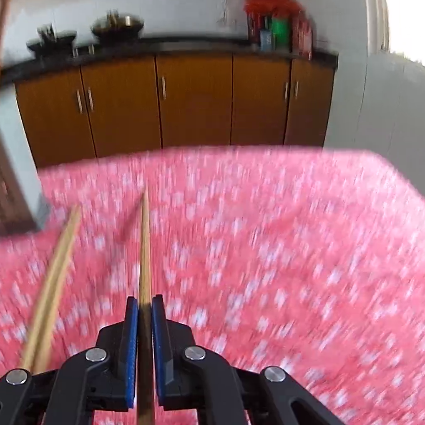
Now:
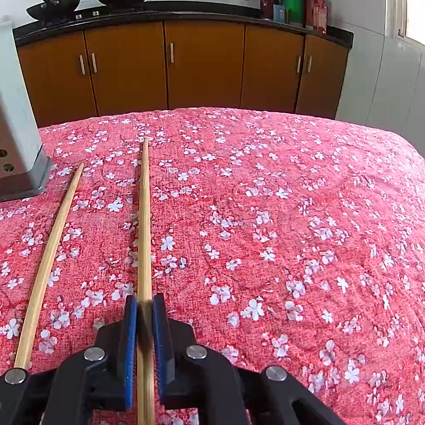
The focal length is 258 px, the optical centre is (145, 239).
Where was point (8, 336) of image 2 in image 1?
[18, 337]
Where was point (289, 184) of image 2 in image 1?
[247, 214]
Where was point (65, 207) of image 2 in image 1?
[63, 242]
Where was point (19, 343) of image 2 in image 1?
[26, 341]
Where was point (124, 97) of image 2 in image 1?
[119, 131]
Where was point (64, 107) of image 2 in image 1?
[62, 141]
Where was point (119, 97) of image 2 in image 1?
[115, 131]
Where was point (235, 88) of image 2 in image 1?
[225, 118]
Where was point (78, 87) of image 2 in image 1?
[76, 121]
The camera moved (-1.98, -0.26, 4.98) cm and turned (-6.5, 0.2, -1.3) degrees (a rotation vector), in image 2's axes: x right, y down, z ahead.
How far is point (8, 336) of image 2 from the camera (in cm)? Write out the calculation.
Match in image 1: (18, 337)
Lens distortion: too large to triangulate
Estimated depth ≈ 12.1 cm
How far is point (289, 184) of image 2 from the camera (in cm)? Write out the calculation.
Match in image 1: (247, 214)
Lens distortion: too large to triangulate
Estimated depth ≈ 18.9 cm
